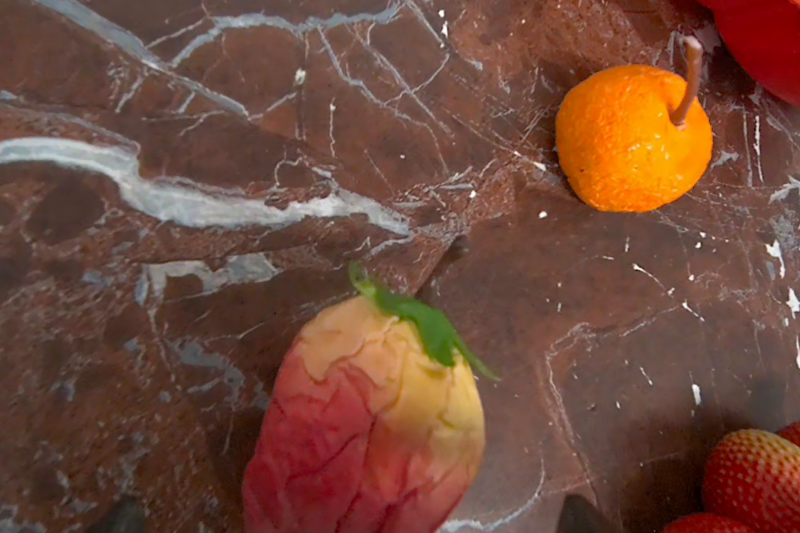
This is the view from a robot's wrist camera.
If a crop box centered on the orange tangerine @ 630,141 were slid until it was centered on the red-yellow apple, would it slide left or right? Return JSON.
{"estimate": "left"}
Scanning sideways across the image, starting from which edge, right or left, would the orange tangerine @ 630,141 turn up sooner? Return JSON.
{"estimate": "right"}
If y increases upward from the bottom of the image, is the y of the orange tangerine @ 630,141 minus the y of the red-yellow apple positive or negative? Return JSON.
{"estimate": "positive"}
